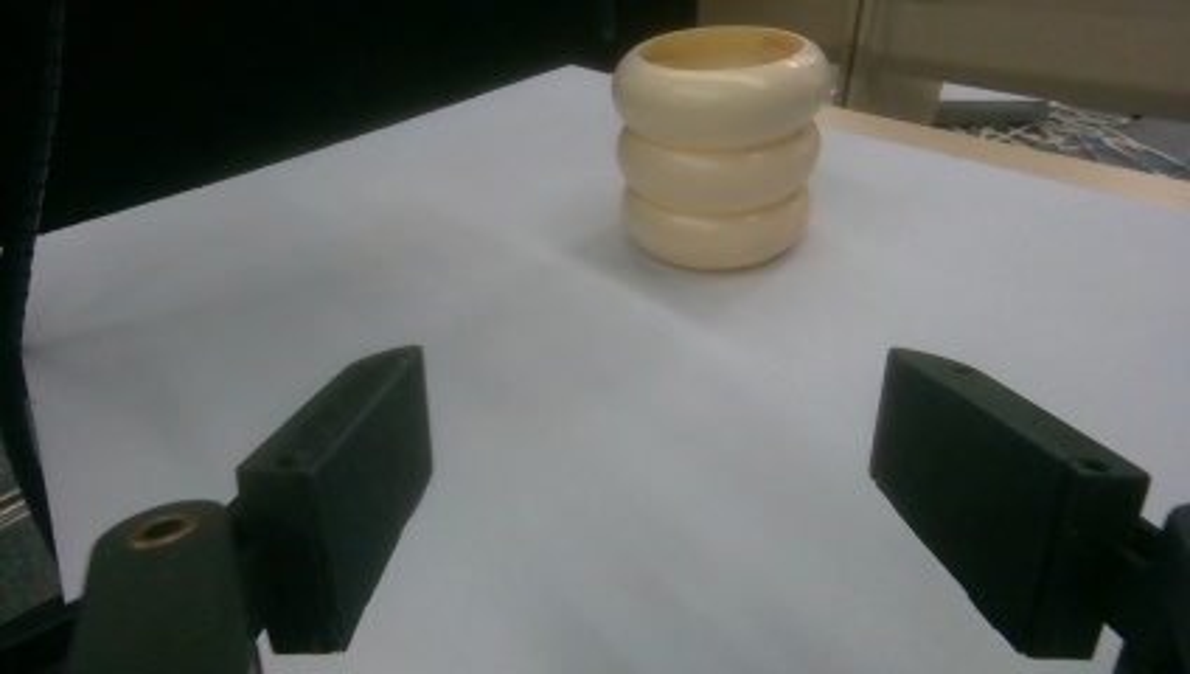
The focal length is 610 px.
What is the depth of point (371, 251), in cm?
36.2
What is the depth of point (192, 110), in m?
0.60
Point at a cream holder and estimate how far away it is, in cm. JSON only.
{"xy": [719, 88], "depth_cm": 25.9}
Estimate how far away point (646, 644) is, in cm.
17.4
